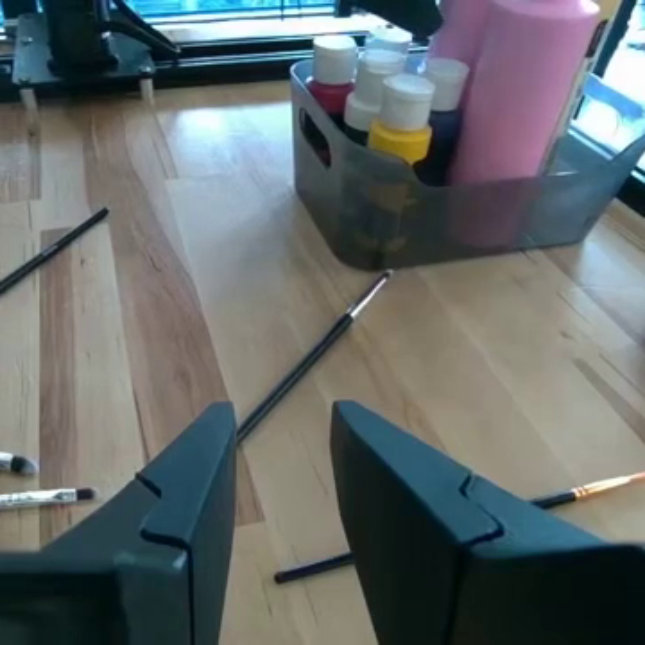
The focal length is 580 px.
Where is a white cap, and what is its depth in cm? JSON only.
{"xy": [335, 47], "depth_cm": 34.2}
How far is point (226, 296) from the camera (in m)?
0.332
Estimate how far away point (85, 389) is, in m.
0.280
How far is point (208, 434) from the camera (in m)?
0.087
